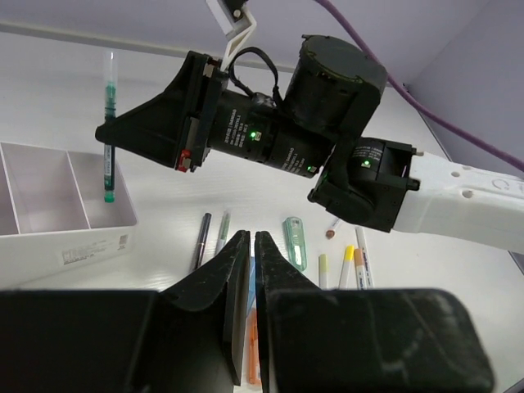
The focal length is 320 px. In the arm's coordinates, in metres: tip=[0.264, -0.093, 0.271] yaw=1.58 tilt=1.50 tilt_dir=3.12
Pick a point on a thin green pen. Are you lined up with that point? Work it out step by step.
Thin green pen: pixel (111, 106)
Spot straight below the gripper: (168, 341)
Offset right in the picture ≈ -0.101 m
Offset up in the picture ≈ 0.162 m
Picture right, in the arm's axes = (cos(yaw), sin(yaw)) = (cos(1.58), sin(1.58)) = (-0.009, 1.000)
Picture up, in the arm's axes = (-sin(yaw), cos(yaw)) = (-1.000, -0.009)
Move = offset right × picture right + offset up × picture up = -0.101 × (-0.009, 1.000) + 0.162 × (-1.000, -0.009) = (-0.161, -0.102) m
Goal = tip + move = (0.264, -0.093) + (-0.161, -0.102) = (0.103, -0.195) m
Distance to move = √((-0.161)² + (-0.102)²) = 0.191 m
Lined up (within 0.02 m)? 0.191 ≥ 0.02, so no
